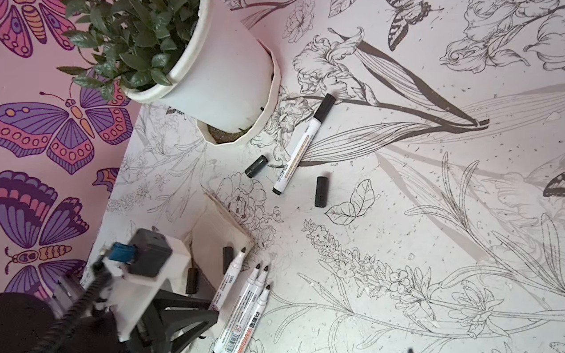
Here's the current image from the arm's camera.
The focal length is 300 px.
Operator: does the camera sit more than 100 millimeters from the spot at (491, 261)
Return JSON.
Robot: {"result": true}
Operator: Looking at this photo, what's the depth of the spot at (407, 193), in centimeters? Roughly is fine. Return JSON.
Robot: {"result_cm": 30}
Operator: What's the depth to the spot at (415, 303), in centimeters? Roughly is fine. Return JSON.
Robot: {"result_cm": 27}
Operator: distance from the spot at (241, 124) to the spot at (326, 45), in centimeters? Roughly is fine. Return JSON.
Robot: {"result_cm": 16}
